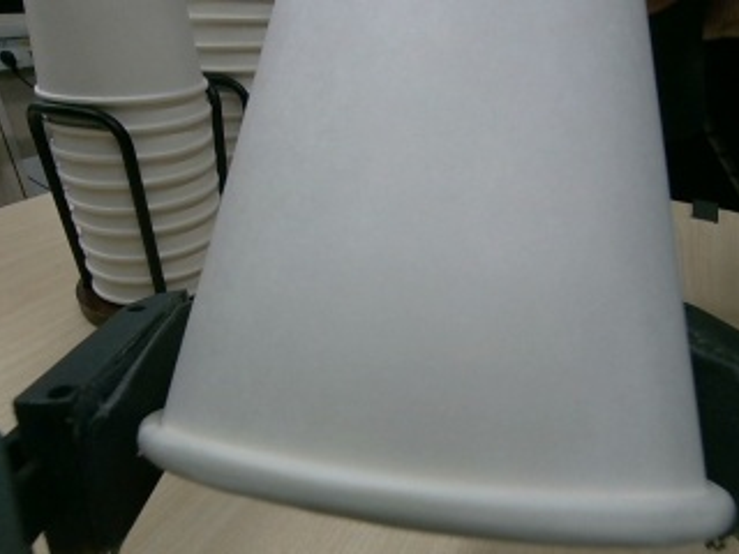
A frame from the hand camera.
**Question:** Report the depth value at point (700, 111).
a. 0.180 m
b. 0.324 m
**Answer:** a.

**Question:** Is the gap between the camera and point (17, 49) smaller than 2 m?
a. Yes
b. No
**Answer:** a.

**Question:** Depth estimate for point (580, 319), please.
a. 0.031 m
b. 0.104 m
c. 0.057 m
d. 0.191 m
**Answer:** c.

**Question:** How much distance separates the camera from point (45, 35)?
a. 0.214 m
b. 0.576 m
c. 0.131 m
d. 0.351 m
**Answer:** a.

